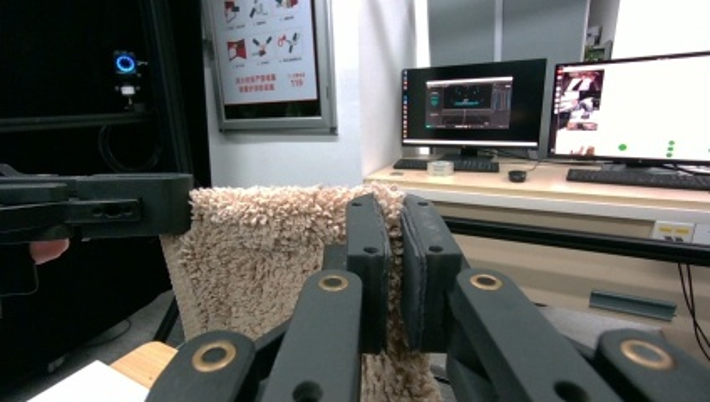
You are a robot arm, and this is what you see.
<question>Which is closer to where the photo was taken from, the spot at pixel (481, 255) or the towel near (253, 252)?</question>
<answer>towel near (253, 252)</answer>
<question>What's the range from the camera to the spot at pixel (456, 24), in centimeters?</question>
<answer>174.9</answer>
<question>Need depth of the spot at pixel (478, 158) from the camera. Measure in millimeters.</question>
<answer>1674</answer>
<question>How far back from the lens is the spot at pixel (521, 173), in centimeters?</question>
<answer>131.6</answer>
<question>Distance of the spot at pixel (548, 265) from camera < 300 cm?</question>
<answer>yes</answer>
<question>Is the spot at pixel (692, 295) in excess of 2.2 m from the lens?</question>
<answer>no</answer>
